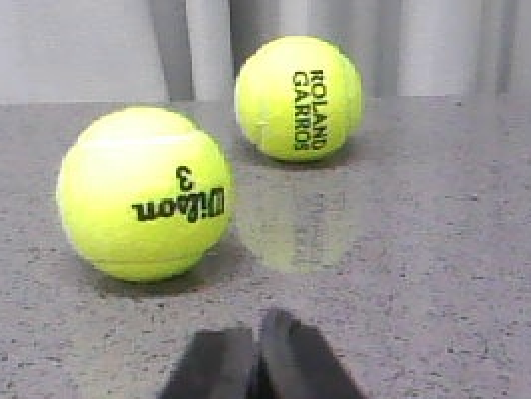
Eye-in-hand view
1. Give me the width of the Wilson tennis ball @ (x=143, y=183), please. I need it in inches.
2.6 inches
